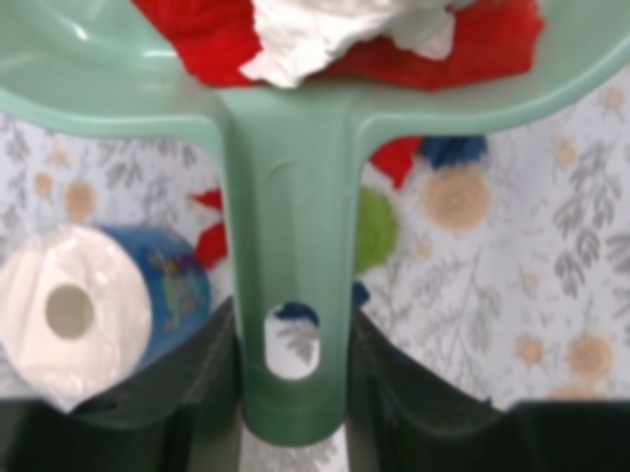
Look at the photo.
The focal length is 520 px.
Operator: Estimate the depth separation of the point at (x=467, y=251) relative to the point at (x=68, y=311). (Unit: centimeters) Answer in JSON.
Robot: {"result_cm": 5.6}
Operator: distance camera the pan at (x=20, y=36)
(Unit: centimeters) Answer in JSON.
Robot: {"result_cm": 9.8}
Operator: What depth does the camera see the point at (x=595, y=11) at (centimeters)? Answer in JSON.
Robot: {"result_cm": 9.6}
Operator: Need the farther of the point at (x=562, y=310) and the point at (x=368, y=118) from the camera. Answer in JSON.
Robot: {"result": "point at (x=562, y=310)"}
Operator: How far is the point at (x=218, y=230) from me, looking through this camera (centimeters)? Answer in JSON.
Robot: {"result_cm": 39.5}
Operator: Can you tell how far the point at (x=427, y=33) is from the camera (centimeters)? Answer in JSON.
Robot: {"result_cm": 9.5}
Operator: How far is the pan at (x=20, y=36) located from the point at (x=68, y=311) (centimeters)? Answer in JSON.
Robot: {"result_cm": 25.0}
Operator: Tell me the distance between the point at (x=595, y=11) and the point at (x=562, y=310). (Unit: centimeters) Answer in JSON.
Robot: {"result_cm": 30.3}
